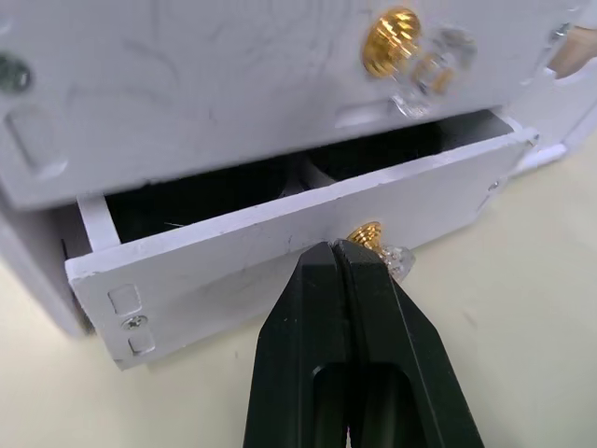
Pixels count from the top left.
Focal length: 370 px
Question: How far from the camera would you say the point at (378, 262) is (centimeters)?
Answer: approximately 8.1 centimeters

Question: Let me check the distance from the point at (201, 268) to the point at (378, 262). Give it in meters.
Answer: approximately 0.041 meters

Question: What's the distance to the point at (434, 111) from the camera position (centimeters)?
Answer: approximately 10.9 centimeters

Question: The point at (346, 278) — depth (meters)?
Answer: approximately 0.077 meters

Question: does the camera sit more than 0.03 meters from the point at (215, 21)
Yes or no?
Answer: yes

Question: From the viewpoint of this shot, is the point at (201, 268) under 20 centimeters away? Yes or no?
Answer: yes

